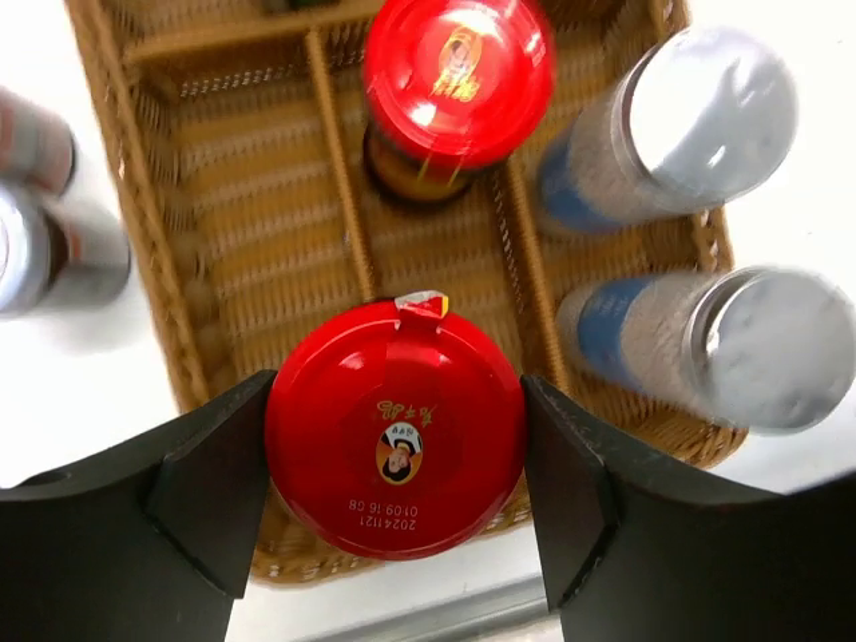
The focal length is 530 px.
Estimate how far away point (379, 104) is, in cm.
17.6
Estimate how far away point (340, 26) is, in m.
0.25
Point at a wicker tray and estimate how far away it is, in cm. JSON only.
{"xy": [230, 103], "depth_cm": 29.6}
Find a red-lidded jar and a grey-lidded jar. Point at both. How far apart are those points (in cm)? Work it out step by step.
Red-lidded jar: at (396, 427), depth ≈ 11.6 cm
Grey-lidded jar: at (751, 347), depth ≈ 17.7 cm
Difference across the image ≈ 11.9 cm
Depth difference = 17.7 - 11.6 = 6.1 cm
Total distance = sqrt(difference across the image^2 + depth difference^2) = sqrt(11.9^2 + 6.1^2) = 13.4 cm
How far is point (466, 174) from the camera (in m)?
0.20
